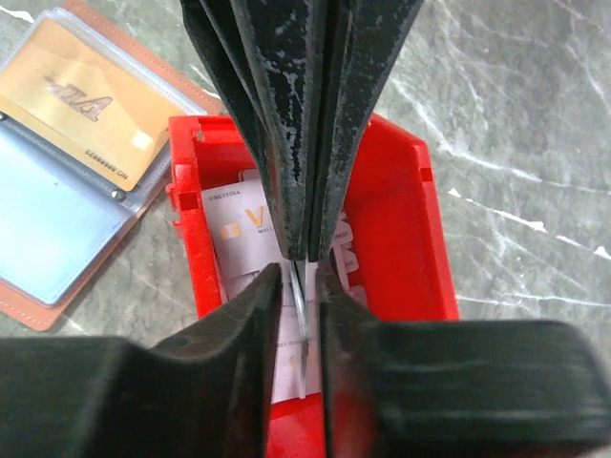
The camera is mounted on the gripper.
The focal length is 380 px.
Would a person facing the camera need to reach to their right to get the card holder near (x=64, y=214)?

Yes.

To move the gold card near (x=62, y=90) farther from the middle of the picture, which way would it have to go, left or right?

Left.

